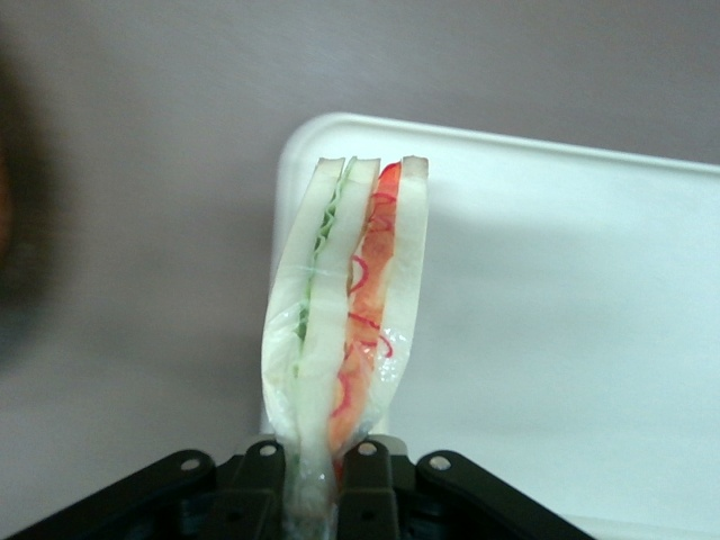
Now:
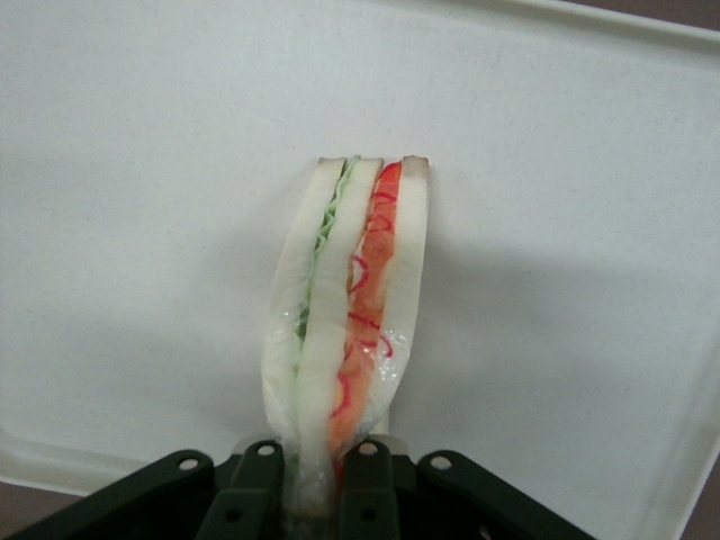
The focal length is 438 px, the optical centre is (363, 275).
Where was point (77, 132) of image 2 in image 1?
hidden
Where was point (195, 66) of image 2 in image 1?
[479, 219]
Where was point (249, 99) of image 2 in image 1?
[517, 240]
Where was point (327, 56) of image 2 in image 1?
[579, 209]
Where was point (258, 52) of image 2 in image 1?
[527, 208]
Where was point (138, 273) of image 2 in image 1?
[418, 364]
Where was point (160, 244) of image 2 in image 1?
[437, 343]
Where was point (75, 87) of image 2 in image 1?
hidden
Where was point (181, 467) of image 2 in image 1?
on the gripper
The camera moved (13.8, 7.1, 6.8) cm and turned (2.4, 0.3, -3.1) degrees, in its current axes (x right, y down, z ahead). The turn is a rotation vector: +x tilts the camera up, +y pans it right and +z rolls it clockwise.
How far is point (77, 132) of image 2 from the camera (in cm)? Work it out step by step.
In image 1: hidden, so can't triangulate
Estimated depth: about 19.2 cm
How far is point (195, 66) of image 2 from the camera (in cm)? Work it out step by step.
In image 1: (479, 219)
Lens distortion: small
With the camera's turn undone = (479, 219) rotated by (-2.4, -0.3, 3.1) degrees = (478, 244)
Shift in x = 478 - 195 = 283 px
Pixels from centre = 478 - 363 = 115 px
Depth = (focal length * move right - pixels from centre * move ahead) / shift = (438 * 13.8 - 115 * 6.8) / 283 = (6044.4 - 782) / 283 = 5262.4 / 283 = 18.6 cm
